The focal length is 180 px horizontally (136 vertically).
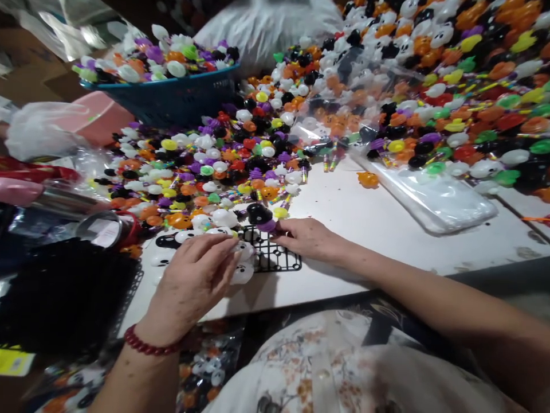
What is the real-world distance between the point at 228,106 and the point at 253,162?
0.690 ft

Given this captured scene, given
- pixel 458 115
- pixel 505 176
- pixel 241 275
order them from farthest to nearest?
pixel 458 115 > pixel 505 176 > pixel 241 275

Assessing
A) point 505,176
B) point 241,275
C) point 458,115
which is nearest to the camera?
point 241,275

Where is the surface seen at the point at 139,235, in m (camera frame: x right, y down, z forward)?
(-0.339, 0.097, 0.494)

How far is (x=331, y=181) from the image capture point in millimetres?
417

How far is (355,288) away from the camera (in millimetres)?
295

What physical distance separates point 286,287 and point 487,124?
57.0cm

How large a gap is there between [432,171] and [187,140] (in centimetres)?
54.9

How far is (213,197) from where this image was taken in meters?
0.447

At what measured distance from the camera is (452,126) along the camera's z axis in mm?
330

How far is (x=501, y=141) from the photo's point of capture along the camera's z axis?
0.298 m

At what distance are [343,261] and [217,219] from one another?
213mm

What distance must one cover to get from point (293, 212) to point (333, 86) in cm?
47.6

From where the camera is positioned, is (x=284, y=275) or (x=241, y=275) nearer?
(x=241, y=275)

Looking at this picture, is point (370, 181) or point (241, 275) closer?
point (241, 275)

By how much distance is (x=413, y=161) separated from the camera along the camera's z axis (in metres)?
0.338

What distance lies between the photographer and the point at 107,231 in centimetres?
50.8

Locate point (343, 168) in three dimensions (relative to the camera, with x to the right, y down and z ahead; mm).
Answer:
(168, -123, 427)

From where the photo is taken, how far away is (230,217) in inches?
12.87

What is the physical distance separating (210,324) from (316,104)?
987 mm

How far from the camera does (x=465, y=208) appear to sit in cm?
28.9

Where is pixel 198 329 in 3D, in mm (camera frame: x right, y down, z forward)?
(-268, 580, 668)

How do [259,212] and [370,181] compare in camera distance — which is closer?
[259,212]
